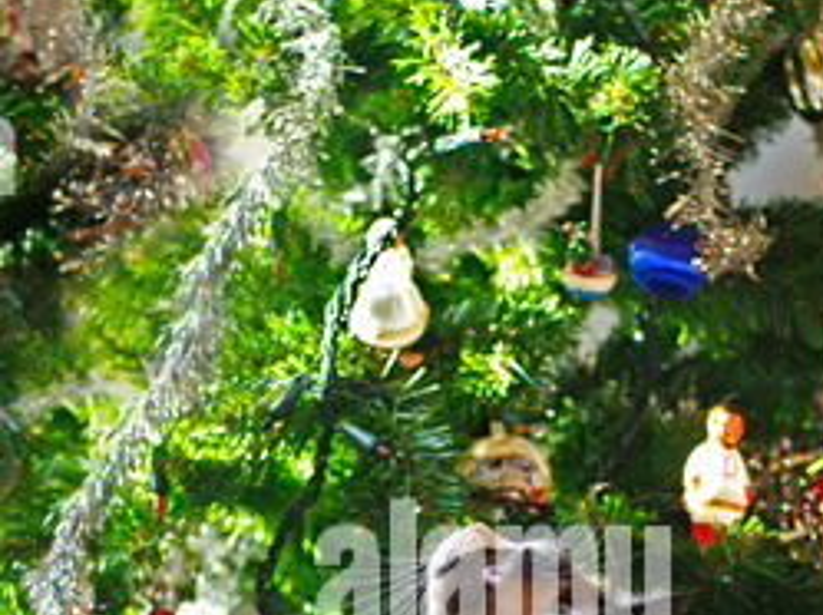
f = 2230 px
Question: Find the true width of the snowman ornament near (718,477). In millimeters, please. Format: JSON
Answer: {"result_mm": 32}

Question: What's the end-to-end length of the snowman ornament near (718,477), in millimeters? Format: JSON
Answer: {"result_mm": 69}

